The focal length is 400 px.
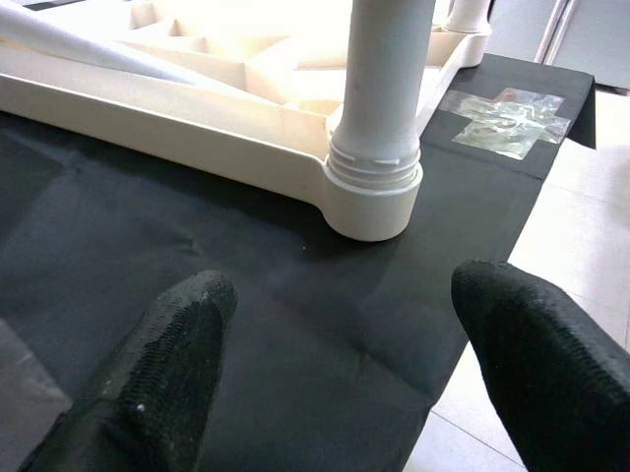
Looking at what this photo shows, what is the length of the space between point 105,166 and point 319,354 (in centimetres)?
20.5

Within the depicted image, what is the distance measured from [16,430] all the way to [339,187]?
160 millimetres

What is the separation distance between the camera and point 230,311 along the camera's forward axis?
0.310 ft

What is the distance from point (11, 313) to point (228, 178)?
5.34 inches

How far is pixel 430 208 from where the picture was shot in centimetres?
25.6

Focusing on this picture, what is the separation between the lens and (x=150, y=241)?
0.218m

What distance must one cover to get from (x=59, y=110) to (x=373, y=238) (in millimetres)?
256

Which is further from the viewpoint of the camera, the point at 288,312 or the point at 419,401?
the point at 288,312

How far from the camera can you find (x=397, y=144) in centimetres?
19.2

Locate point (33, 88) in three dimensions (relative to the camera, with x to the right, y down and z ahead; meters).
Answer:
(-0.212, -0.112, 0.296)

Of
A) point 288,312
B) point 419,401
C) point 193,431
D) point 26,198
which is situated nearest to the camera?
point 193,431

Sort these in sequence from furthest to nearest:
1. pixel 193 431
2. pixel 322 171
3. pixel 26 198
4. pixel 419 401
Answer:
pixel 26 198
pixel 322 171
pixel 419 401
pixel 193 431

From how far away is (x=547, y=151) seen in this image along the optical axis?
323 millimetres

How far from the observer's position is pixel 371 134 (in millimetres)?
187

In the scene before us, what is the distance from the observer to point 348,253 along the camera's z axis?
21.8 cm

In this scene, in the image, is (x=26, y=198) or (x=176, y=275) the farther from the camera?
(x=26, y=198)

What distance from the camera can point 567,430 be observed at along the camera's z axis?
0.063 meters

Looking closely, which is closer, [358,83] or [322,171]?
[358,83]

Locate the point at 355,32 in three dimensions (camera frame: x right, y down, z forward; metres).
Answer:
(0.016, -0.085, 0.164)

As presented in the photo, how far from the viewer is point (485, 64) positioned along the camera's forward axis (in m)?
0.477

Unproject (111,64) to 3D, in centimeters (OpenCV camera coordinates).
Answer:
(-16.9, -14.3, 32.5)

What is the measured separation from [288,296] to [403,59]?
117 mm

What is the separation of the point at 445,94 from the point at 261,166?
25.6 centimetres
